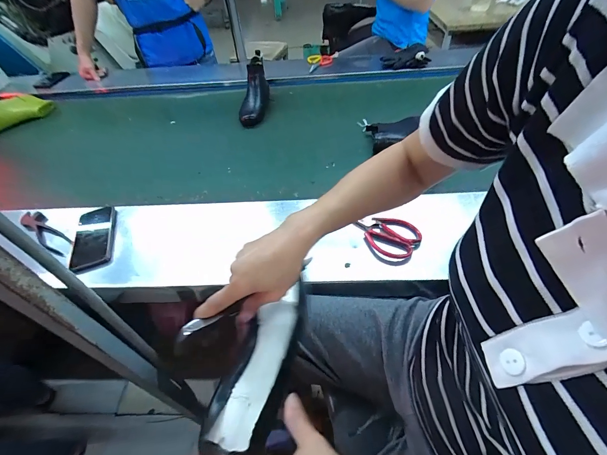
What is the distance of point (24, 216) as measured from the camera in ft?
2.310

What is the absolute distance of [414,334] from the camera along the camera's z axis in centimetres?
45.6

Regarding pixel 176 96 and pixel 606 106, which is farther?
pixel 176 96

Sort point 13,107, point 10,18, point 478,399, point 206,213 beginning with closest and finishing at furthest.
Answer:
point 478,399
point 206,213
point 13,107
point 10,18

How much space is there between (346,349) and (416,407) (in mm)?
129

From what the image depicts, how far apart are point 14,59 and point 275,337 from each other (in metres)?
2.617

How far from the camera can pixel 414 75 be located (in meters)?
1.203

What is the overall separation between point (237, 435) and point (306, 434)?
0.070 m

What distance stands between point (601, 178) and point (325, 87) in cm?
119.6

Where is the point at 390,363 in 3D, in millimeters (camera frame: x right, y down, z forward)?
(136, 213, 456)

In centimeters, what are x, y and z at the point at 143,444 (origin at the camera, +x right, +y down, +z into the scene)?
(-55.4, 74.9, 100.9)

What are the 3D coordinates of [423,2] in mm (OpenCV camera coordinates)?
(505, -949, 1228)

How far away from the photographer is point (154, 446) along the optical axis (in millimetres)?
1004

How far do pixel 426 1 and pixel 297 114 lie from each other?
0.740 m

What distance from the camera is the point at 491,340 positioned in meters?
0.195

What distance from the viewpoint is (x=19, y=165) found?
1.063 metres

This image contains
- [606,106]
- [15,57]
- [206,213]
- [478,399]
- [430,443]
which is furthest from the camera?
[15,57]

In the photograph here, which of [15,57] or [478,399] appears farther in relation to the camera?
[15,57]

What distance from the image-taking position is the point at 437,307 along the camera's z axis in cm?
44.4

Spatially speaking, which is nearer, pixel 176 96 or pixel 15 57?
pixel 176 96

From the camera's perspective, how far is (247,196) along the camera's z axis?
2.677 feet

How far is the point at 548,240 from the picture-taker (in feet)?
0.521

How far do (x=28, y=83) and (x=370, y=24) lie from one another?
5.462 ft
